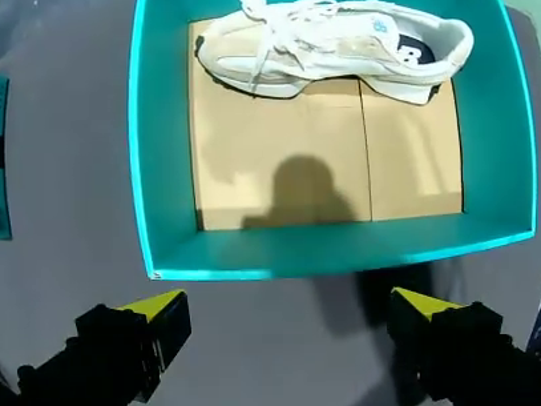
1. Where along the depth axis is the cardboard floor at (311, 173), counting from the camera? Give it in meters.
approx. 0.325 meters
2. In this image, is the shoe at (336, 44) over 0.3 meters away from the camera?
no
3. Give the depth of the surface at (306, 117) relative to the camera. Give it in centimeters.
approx. 31.7 centimeters
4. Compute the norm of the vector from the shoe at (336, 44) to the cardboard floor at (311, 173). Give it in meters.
approx. 0.151 meters
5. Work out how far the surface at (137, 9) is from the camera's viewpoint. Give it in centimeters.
approx. 18.1 centimeters
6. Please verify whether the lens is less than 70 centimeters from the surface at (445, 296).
yes
